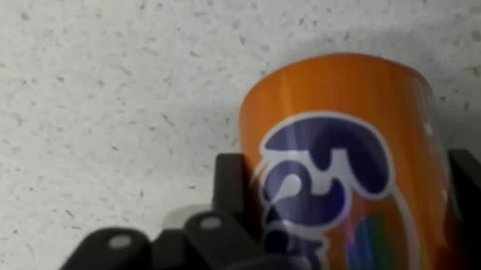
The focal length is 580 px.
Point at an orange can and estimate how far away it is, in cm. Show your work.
Location: (342, 148)
Endpoints: (254, 203), (448, 172)
Span in the image = sqrt((448 - 254)**2 + (203 - 172)**2) = 196 px
Physical span ~ 4.9 cm
Depth = focal length * physical span / span in the image = 580 * 4.9 / 196 = 14.5 cm
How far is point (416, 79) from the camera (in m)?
0.159
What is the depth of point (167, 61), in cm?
19.9
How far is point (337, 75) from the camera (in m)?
0.151
